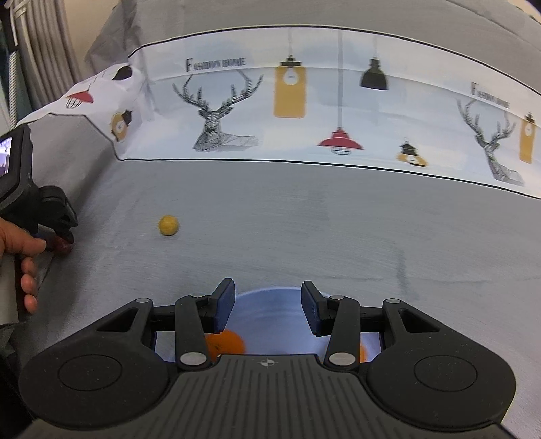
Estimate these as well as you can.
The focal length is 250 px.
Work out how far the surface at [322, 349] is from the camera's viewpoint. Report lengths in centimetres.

20.8

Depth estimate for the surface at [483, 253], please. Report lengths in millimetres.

255

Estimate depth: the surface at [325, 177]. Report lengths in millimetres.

379

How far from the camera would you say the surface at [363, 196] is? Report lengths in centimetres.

34.6

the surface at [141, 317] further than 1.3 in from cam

Yes

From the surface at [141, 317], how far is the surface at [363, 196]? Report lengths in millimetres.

335

